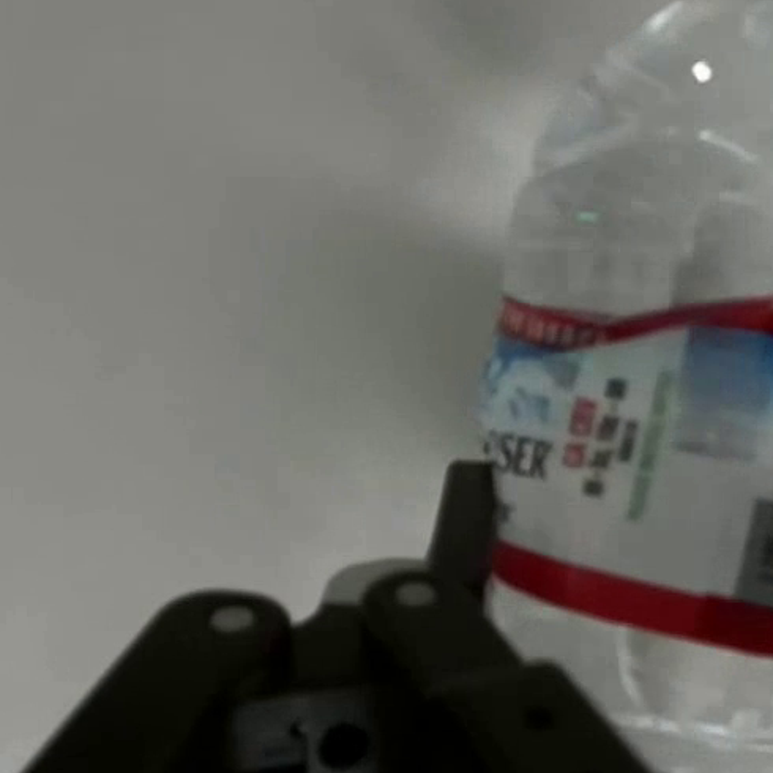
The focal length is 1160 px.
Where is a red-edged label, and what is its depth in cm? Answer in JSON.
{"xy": [712, 456], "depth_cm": 13.9}
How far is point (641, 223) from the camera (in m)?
0.14
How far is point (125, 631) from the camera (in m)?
0.20
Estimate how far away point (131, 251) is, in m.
0.20
